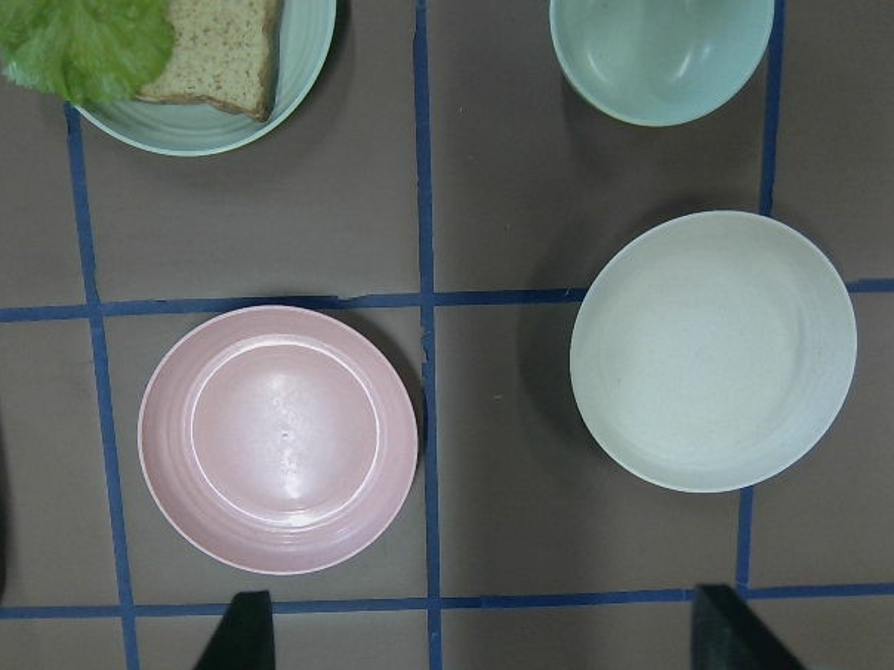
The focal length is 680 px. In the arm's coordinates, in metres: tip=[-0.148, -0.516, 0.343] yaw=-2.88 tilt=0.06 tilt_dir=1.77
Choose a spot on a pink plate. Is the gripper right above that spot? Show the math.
Pink plate: at (277, 425)
Spot straight below the gripper: (443, 354)
Error right in the image ≈ -0.125 m
Error up in the image ≈ -0.052 m
Image right, in the arm's axes = (cos(yaw), sin(yaw)) = (cos(-2.88), sin(-2.88)) = (-0.966, -0.259)
Image up, in the arm's axes = (-sin(yaw), cos(yaw)) = (0.259, -0.966)
Move = error right × image right + error up × image up = -0.125 × (-0.966, -0.259) + (-0.052) × (0.259, -0.966) = (0.107, 0.083) m
Goal = tip + move = (-0.148, -0.516) + (0.107, 0.083) = (-0.041, -0.433) m
Length of the move = √(0.107² + 0.083²) = 0.135 m
Lined up (within 0.02 m)? 0.135 ≥ 0.02, so no
